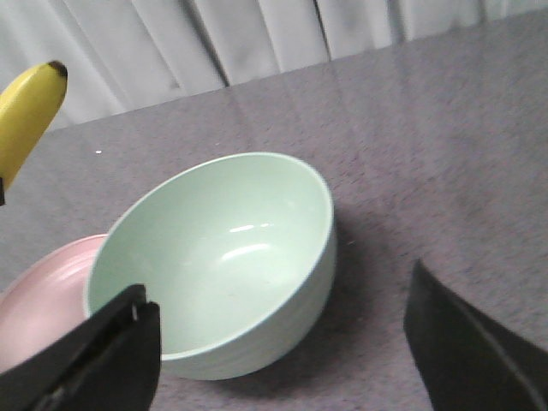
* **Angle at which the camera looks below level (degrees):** 38
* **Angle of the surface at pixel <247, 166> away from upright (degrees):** 14
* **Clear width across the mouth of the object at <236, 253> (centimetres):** 19.1
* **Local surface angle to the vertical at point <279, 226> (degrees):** 34
